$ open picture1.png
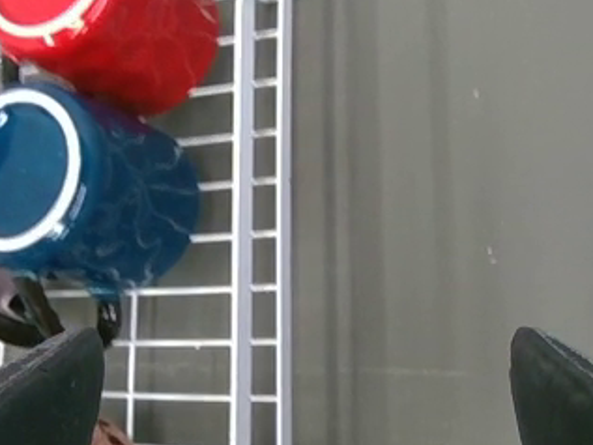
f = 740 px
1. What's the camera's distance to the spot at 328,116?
about 41 cm
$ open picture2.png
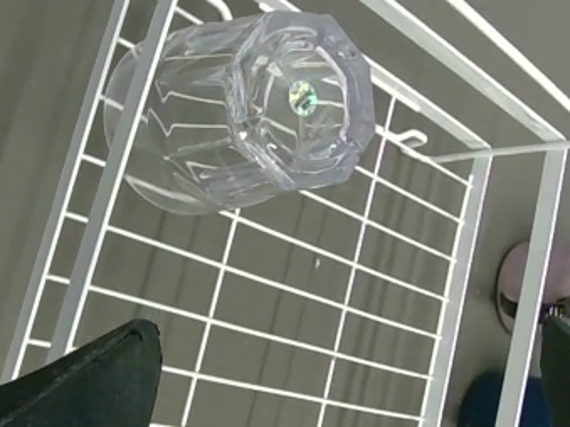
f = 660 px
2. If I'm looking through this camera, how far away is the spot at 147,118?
about 27 cm
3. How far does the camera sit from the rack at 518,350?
about 37 cm
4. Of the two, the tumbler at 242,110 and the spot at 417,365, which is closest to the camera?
the tumbler at 242,110
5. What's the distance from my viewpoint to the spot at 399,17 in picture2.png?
about 31 cm
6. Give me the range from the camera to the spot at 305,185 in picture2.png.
about 25 cm
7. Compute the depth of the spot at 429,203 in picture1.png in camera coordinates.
about 38 cm
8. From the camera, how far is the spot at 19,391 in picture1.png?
about 11 cm
